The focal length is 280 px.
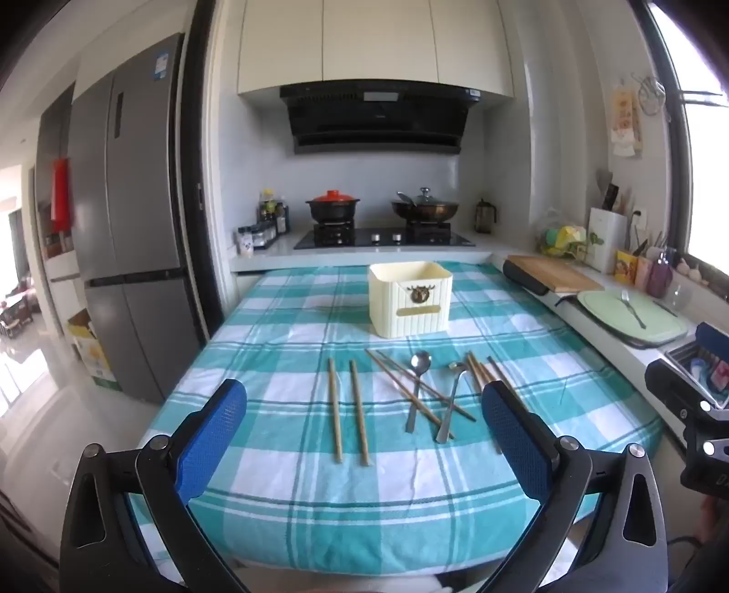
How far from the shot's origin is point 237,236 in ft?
3.490

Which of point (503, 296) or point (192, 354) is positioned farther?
point (192, 354)

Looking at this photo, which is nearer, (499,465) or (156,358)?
(499,465)

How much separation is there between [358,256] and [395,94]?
76.1 cm

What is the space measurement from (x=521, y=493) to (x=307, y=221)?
1.508 meters

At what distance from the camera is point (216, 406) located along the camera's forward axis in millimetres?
87

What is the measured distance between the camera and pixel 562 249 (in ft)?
2.947

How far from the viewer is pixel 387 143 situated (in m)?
1.261

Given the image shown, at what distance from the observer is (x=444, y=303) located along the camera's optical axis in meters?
0.565

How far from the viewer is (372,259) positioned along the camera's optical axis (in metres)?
1.012

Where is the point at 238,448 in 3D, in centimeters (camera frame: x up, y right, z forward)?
(-19.5, -16.5, 31.3)

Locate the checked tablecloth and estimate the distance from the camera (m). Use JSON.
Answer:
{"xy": [291, 510], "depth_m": 0.236}

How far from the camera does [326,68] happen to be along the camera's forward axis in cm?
86.7

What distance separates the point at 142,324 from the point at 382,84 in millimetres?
1521

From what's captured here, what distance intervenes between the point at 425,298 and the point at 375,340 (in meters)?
0.132

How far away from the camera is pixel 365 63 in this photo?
862 millimetres

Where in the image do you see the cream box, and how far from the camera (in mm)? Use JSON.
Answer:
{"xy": [410, 299], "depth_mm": 546}

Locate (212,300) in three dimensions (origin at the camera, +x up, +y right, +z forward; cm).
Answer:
(0.6, -57.8, 98.1)

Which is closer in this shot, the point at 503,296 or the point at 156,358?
the point at 503,296

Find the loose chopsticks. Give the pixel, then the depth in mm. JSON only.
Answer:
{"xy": [359, 409], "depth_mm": 389}
